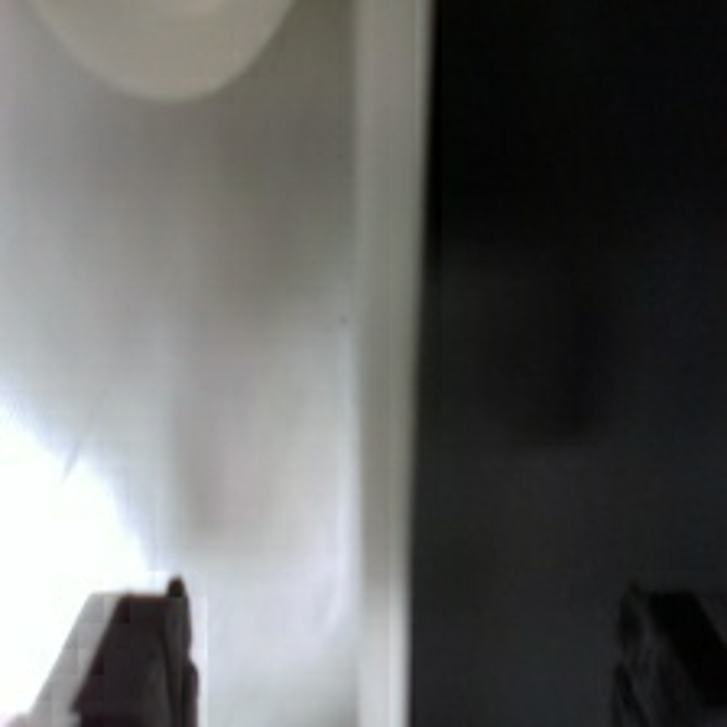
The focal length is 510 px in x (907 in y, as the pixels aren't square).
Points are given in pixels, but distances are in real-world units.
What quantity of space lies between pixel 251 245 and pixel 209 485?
2.8 centimetres

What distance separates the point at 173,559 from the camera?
10.0 cm

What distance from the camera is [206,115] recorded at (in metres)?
0.08

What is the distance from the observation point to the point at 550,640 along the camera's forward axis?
11.3 centimetres

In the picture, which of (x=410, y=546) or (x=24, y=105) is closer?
(x=24, y=105)

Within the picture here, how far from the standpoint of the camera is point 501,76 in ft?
0.28

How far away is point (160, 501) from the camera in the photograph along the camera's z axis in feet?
0.32

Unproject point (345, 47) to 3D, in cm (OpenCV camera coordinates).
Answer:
(-0.4, -2.8, 8.1)

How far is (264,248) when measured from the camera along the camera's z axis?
88 mm

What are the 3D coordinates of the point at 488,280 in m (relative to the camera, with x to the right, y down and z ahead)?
(0.022, -0.008, 0.093)

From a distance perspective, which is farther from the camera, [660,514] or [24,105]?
[660,514]

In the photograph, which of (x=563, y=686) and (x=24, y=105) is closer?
(x=24, y=105)

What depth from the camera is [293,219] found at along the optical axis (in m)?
0.09

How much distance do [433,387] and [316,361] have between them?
0.02 m

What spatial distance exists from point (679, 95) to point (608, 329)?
2.5 cm

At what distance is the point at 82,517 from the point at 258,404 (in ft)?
0.12

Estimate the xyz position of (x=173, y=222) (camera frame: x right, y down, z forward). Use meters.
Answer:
(-0.032, -0.013, 0.085)

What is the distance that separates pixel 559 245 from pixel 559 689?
0.06 meters

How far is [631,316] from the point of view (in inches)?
3.80

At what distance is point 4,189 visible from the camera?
8.2 centimetres

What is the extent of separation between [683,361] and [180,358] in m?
0.09
